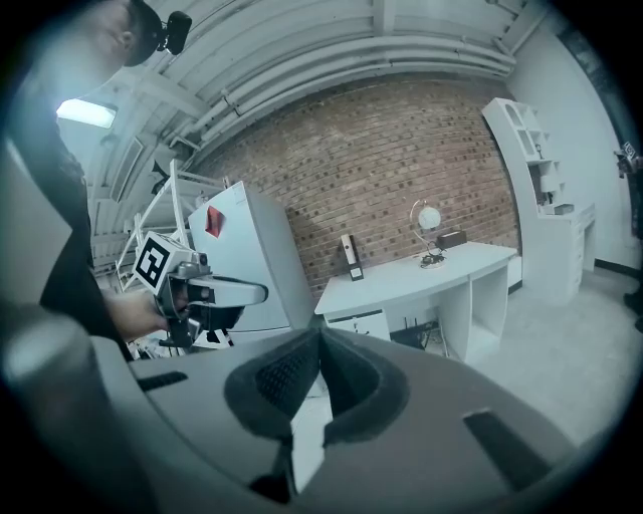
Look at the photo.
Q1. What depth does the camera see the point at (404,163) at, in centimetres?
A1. ~105.1 centimetres

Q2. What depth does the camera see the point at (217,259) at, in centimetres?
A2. ~80.7 centimetres

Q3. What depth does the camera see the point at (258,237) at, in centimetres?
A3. ~75.2 centimetres

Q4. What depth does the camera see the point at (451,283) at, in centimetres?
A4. ~59.0 centimetres

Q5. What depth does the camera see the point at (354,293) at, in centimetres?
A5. ~84.7 centimetres

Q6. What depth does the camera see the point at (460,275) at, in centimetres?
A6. ~57.9 centimetres

